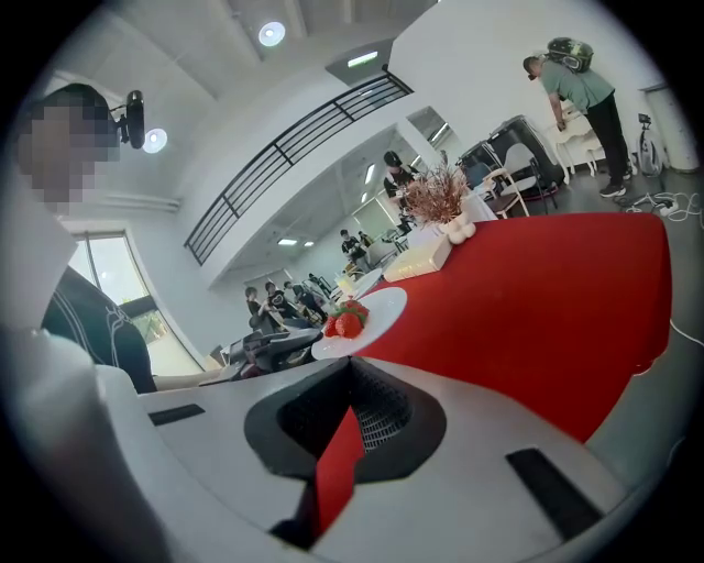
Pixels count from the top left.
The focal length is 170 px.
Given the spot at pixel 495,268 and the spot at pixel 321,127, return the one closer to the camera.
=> spot at pixel 495,268
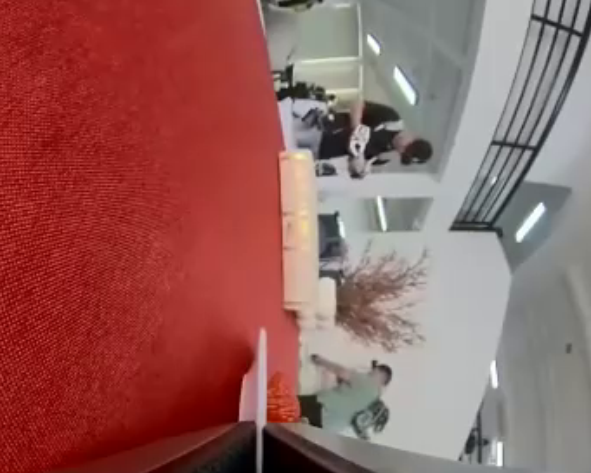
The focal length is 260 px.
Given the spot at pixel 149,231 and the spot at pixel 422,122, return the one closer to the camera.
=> spot at pixel 149,231
